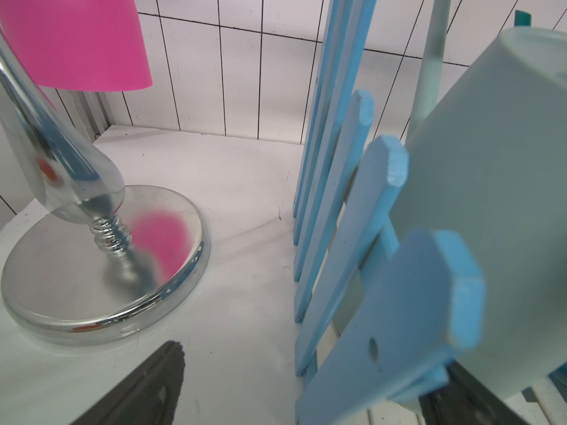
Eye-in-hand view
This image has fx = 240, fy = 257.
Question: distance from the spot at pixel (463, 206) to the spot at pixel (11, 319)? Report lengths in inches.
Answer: About 11.3 in.

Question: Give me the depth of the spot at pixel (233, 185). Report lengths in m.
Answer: It's 0.306 m away.

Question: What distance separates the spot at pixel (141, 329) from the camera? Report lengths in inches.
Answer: Roughly 6.8 in.

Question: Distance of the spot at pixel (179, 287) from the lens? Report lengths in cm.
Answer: Estimated at 19.3 cm.

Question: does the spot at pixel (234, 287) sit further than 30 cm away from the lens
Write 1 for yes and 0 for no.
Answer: 0

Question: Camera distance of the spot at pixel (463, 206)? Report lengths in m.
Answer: Its depth is about 0.092 m.

